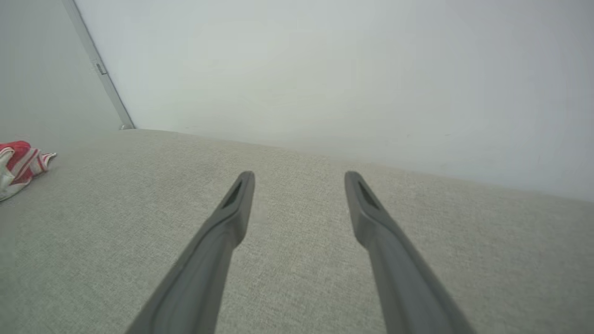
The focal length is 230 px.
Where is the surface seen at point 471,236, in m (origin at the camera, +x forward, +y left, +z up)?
(0.217, -0.173, -0.072)

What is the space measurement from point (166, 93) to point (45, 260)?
0.603m

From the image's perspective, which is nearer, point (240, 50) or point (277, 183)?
point (277, 183)

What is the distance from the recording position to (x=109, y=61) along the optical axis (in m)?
0.740

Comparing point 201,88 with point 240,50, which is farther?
point 201,88

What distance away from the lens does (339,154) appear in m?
0.567

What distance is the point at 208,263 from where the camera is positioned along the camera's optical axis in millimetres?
68

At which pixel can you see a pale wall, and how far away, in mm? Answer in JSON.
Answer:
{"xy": [324, 69], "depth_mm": 473}

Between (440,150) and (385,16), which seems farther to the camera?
(440,150)

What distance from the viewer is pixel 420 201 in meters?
0.264

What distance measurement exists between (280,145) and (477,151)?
0.445 meters

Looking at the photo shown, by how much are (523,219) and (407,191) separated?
11.9 centimetres

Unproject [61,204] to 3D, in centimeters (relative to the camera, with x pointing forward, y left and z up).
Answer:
(29.5, 32.1, -5.7)

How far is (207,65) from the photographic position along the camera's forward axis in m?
0.589

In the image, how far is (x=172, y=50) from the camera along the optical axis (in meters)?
0.607

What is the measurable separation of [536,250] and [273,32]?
52.9 cm

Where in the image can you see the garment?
(18, 162)

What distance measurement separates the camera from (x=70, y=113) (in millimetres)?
696

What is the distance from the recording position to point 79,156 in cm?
42.4
